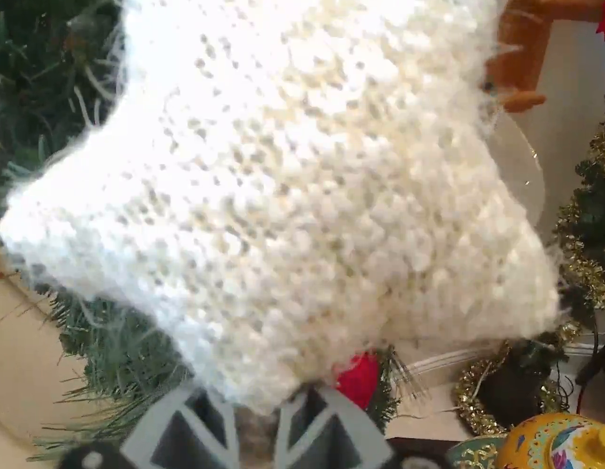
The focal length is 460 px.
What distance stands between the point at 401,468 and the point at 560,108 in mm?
1067

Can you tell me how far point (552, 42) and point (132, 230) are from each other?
1031mm

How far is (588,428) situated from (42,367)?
137.0cm

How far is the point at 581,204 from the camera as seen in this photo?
0.97 m

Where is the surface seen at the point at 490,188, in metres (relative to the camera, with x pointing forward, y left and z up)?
(0.099, -0.040, 0.010)

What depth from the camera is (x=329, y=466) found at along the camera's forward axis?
90mm

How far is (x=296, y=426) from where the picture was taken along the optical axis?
3.63 inches

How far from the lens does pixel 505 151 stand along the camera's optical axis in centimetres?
24.1

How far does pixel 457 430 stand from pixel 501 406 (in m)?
0.15

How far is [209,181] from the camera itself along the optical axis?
0.260 feet

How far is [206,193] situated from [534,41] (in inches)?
39.61

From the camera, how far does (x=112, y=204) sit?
0.08 metres

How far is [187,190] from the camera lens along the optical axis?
0.260 feet

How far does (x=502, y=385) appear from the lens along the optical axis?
4.243ft

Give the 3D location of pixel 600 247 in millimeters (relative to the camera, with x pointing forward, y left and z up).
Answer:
(994, -657, -27)

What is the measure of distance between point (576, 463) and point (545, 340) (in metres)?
0.85

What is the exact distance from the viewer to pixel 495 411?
1.32m

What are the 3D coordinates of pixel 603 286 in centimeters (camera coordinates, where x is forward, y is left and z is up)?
(99.8, -66.7, -11.2)
